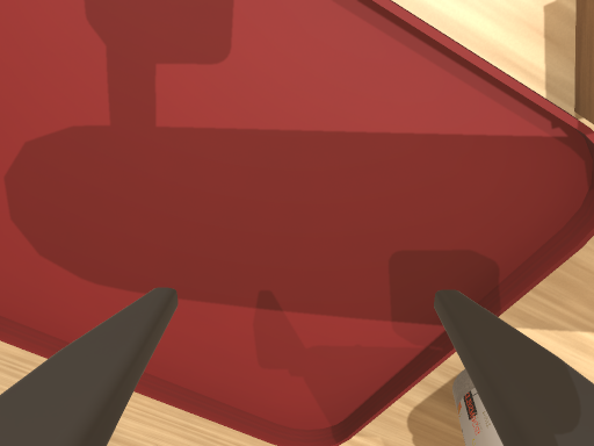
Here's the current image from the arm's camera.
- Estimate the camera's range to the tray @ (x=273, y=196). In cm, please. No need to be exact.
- 19cm
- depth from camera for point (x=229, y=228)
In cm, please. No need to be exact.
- 21cm
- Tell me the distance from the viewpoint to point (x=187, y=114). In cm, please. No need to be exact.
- 18cm
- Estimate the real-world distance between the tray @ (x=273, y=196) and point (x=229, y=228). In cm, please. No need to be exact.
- 3cm
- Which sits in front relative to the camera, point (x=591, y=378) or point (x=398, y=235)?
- point (x=398, y=235)
